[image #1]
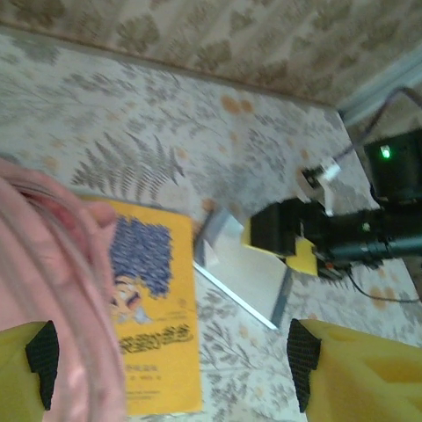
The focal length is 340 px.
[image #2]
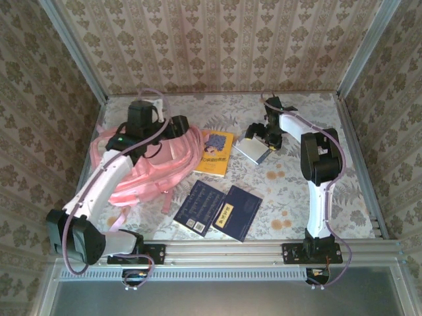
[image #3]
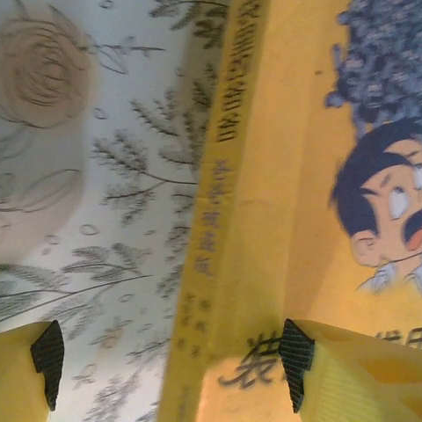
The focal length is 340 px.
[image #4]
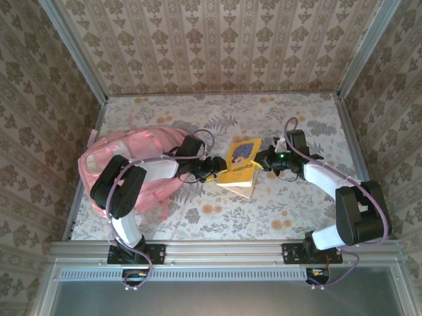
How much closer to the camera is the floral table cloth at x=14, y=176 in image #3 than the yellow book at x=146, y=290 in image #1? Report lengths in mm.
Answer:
269 mm
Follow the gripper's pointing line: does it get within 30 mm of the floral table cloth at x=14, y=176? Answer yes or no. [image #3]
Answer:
No
